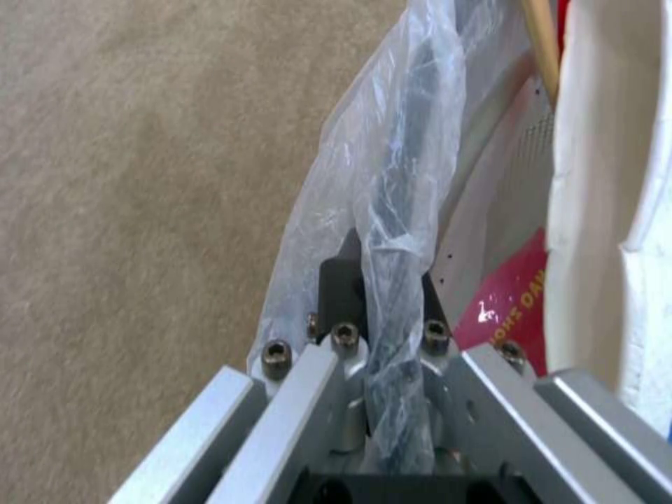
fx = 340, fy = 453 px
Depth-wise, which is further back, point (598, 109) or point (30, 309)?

point (30, 309)

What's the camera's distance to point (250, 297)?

361 millimetres

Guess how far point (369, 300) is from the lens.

107 millimetres

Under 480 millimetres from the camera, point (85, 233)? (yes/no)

yes

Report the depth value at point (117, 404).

316 millimetres

